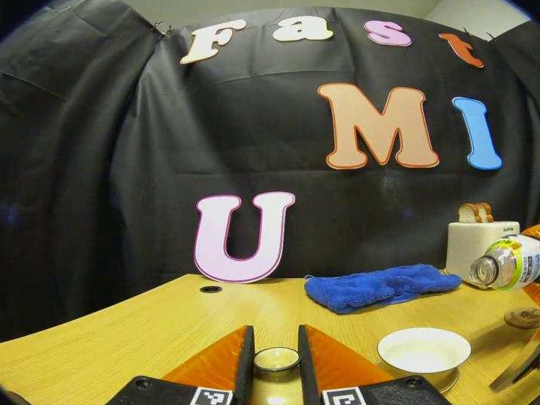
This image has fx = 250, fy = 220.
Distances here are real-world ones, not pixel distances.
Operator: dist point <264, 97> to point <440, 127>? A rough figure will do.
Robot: Approx. 585 mm
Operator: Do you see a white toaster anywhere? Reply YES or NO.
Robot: YES
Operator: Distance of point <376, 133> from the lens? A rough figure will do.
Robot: Approx. 640 mm
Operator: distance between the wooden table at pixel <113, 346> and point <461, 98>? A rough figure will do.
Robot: Approx. 1131 mm
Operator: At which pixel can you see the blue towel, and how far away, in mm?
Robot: <378, 287>, 387 mm
